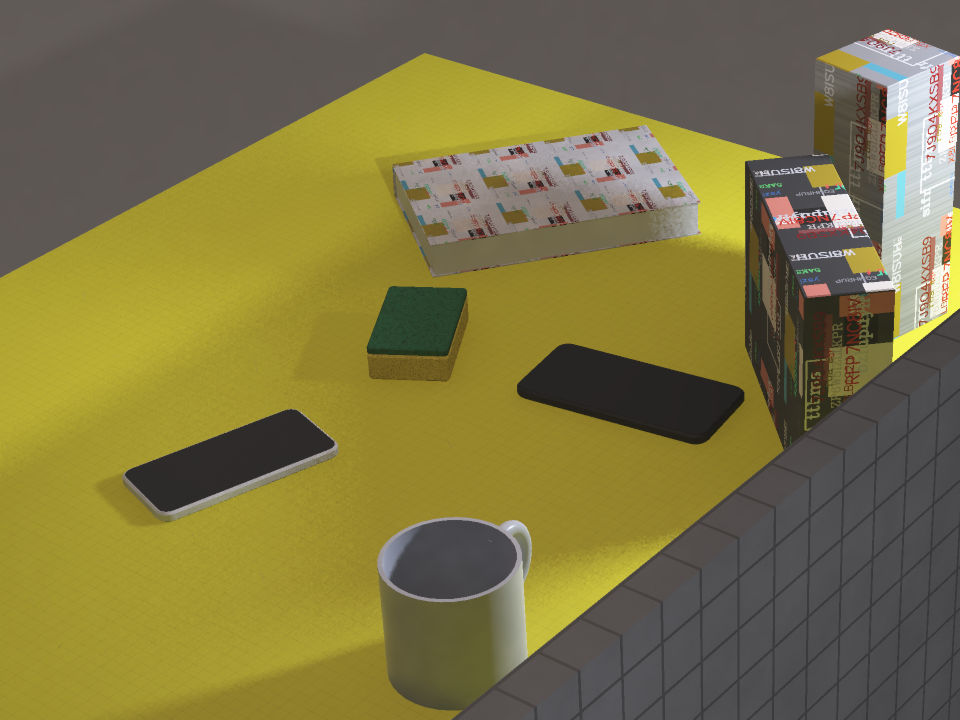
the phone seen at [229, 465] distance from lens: 1.70 metres
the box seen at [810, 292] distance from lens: 1.57 metres
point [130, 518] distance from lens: 1.66 metres
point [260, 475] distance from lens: 1.68 metres
